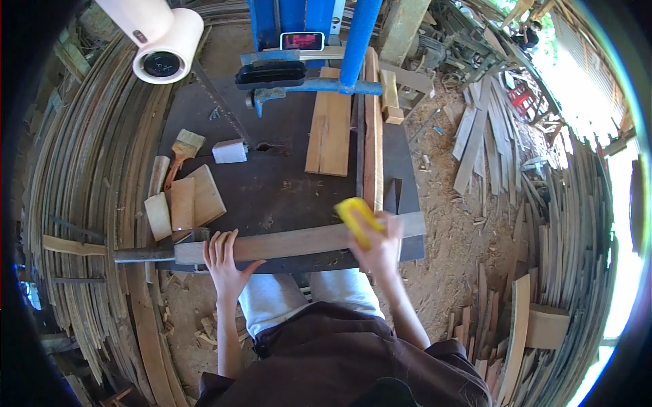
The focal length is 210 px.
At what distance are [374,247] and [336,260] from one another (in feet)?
0.473

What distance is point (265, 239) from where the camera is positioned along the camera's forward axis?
41.7cm

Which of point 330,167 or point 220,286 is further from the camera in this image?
point 330,167

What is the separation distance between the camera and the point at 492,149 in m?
1.554

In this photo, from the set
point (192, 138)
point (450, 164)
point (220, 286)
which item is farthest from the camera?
point (450, 164)

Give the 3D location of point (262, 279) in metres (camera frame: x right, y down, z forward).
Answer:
(-0.168, 0.183, 0.479)

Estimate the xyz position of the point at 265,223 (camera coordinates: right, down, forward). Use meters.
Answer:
(-0.154, 0.041, 0.486)

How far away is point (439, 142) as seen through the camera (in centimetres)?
154.8

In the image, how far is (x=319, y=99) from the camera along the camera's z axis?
557 mm

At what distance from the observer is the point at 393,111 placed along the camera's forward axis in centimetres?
55.8

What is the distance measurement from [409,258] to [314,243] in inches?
10.09

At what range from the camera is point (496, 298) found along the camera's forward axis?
3.897 feet

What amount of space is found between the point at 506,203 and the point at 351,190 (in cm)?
193.9

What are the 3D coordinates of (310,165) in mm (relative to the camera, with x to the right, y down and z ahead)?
(-47, -105, 514)

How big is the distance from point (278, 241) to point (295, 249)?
3.9cm

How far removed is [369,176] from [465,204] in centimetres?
139.0

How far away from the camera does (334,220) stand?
20.02 inches

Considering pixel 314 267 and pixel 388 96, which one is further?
pixel 388 96

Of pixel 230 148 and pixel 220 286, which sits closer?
pixel 220 286

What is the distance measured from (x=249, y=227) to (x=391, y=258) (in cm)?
33.4

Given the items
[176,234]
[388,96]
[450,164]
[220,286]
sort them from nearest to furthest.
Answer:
[220,286], [176,234], [388,96], [450,164]

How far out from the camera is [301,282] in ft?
2.291

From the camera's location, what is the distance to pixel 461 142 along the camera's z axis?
4.923ft
